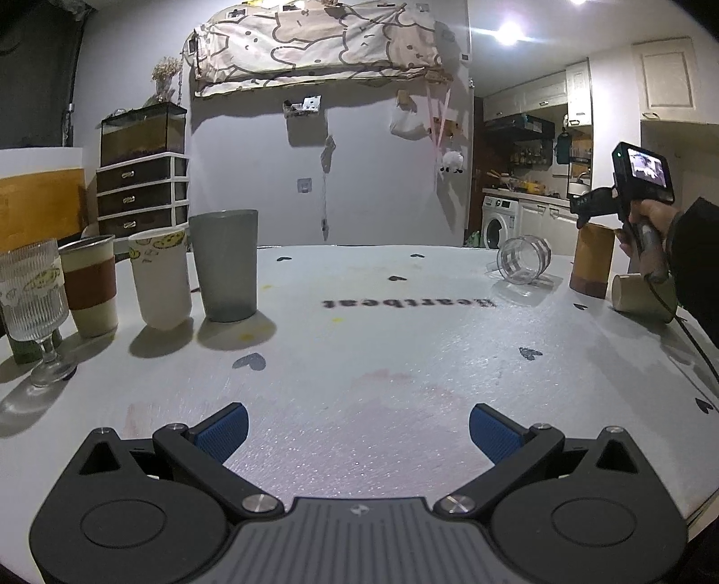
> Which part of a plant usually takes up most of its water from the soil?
The roots take up most of a plant's water from the soil.
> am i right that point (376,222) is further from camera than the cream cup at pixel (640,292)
yep
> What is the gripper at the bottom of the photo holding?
The gripper at the bottom of the photo isn't holding anything.
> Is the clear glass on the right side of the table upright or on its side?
The clear glass is lying on its side.
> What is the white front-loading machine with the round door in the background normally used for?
Washing clothes
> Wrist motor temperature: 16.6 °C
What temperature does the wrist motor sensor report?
The wrist motor temperature is 16.6 °C.
